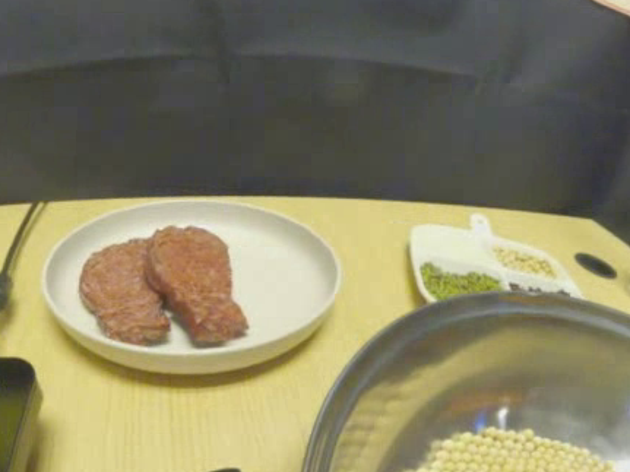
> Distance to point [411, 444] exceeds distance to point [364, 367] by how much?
Seen from the camera, point [411, 444] lies further off than point [364, 367] by about 2.9 cm.
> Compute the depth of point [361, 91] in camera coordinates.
The distance between the camera and point [361, 91] comes out to 54.8 cm.
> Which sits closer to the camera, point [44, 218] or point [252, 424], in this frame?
In the depth comparison of point [44, 218] and point [252, 424], the closer one is point [252, 424].
